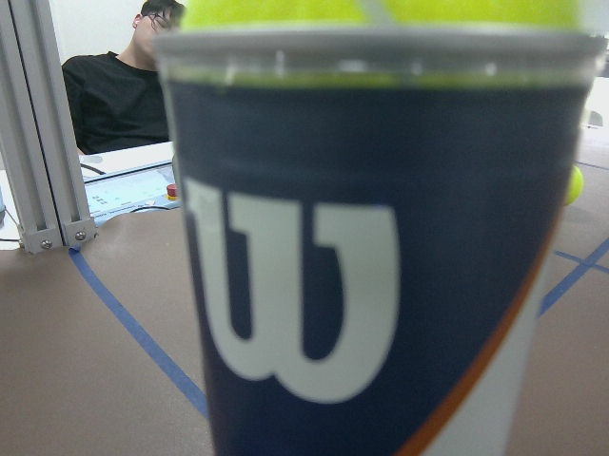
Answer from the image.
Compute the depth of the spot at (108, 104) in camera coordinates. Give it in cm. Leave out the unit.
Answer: 127.4
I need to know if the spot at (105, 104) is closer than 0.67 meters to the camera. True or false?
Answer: False.
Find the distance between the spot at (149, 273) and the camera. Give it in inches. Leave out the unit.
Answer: 16.7
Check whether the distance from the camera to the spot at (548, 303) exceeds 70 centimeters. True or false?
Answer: False.
